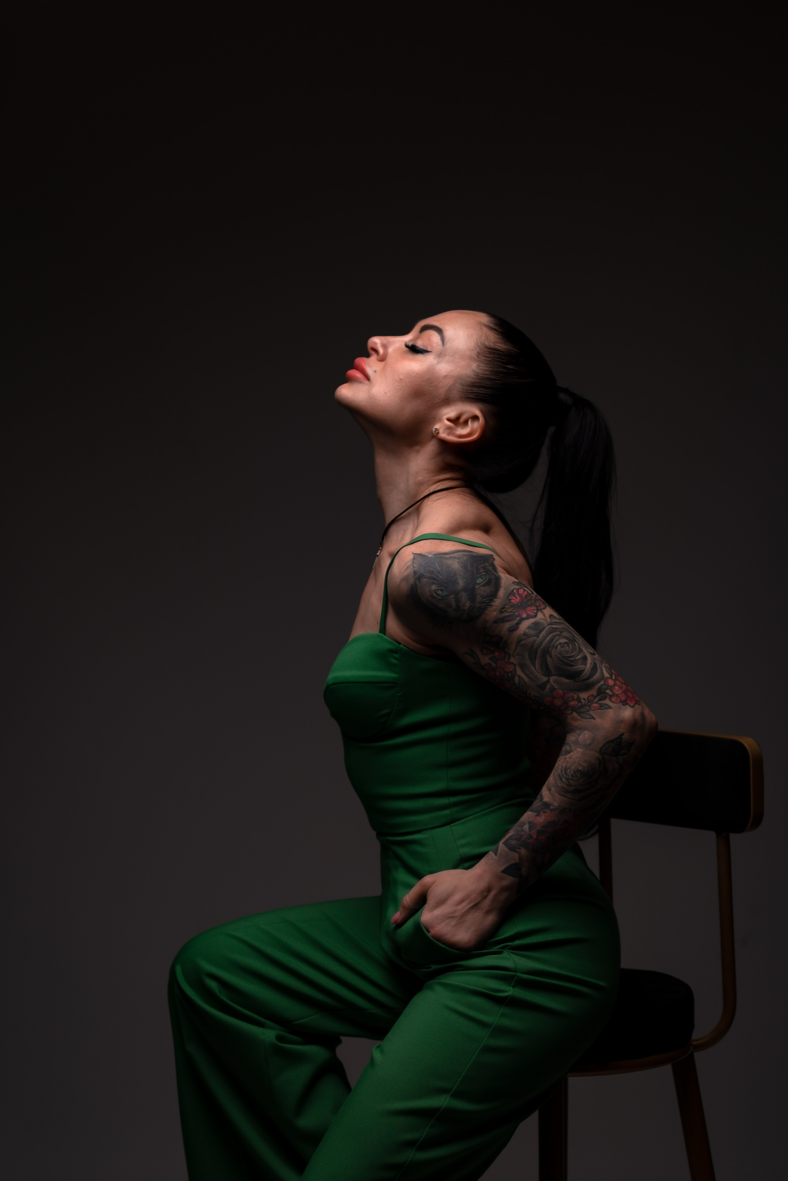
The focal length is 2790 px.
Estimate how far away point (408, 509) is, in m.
3.304
